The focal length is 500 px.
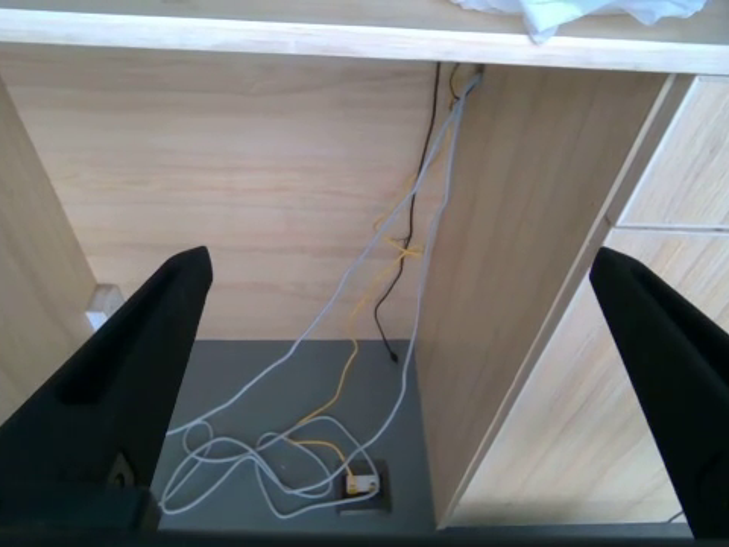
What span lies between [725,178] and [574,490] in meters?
0.564

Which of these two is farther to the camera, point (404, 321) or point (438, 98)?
point (404, 321)

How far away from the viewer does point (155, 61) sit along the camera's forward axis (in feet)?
2.441

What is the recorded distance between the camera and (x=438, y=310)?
932mm

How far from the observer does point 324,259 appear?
1.009 metres

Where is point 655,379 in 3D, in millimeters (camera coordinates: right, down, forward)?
(62, 22, 106)

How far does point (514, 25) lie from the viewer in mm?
303

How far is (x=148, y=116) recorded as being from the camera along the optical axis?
79.1 cm

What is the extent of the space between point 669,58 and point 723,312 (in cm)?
26.3

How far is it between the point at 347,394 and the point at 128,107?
0.681 metres

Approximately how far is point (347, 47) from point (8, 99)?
706 mm

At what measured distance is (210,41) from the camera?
0.292m

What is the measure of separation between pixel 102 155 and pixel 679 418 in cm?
91.2

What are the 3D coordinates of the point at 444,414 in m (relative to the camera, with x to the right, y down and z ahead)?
(0.141, 0.248, 0.880)

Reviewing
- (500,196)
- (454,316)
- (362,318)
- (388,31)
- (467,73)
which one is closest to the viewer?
(388,31)

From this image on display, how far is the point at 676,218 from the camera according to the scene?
375mm

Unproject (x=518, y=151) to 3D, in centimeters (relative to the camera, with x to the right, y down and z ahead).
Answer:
(17.3, -13.5, 56.8)

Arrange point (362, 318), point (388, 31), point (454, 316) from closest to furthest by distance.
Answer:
point (388, 31) < point (454, 316) < point (362, 318)

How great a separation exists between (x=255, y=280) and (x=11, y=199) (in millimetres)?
433

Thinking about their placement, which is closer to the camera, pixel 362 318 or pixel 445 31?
pixel 445 31

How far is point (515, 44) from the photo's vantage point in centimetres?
29.7

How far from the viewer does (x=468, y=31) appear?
292 millimetres

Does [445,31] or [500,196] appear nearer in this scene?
[445,31]
